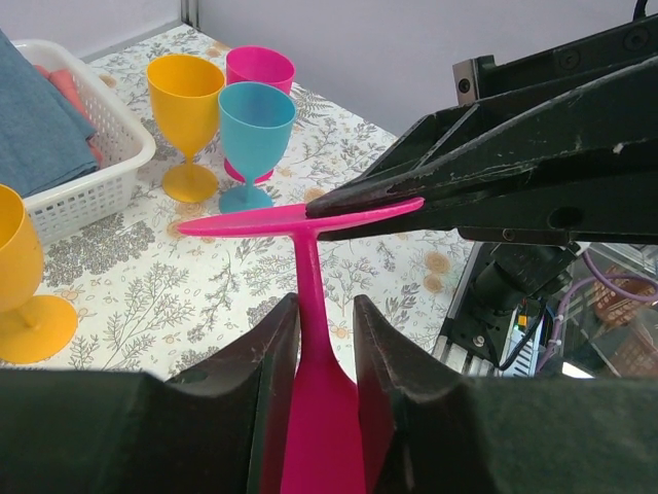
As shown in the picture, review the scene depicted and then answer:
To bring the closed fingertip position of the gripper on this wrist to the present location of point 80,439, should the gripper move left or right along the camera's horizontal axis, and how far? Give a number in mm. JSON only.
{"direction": "left", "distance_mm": 16}

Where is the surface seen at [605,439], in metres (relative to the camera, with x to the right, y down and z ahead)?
(0.022, 0.015, 0.032)

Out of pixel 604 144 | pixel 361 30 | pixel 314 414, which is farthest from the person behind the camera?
pixel 361 30

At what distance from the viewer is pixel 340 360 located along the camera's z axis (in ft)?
1.510

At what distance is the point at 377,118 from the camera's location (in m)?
0.810

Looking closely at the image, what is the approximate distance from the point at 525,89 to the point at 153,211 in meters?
0.485

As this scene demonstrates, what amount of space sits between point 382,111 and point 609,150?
28.60 inches

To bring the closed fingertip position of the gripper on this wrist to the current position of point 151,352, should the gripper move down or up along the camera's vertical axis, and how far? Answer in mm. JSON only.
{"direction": "down", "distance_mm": 86}

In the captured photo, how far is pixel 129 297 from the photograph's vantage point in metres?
0.443

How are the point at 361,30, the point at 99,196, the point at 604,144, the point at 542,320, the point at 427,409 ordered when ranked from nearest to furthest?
the point at 427,409 → the point at 604,144 → the point at 99,196 → the point at 542,320 → the point at 361,30

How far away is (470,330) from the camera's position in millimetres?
519

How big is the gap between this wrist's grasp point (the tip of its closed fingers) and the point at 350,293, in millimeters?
372

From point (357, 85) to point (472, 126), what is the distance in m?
0.694

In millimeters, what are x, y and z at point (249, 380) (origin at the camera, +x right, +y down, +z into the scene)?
(-15, 23, 71)

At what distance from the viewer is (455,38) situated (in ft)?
2.141

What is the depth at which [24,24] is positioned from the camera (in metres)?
0.584

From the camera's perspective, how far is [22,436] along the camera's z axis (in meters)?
0.032

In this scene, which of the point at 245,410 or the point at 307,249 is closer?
the point at 245,410

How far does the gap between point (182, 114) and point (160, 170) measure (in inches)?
6.29

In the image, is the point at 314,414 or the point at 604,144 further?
the point at 314,414

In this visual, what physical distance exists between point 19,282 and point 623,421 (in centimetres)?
38.0

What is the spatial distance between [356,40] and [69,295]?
2.045ft

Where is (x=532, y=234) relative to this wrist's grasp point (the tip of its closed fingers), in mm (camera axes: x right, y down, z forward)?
(83, -26, 8)

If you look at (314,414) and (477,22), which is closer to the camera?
(314,414)

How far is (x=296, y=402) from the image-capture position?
0.129m

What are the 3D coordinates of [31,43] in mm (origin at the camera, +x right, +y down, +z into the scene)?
(-377, -262, 498)

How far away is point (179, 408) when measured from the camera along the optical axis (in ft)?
0.133
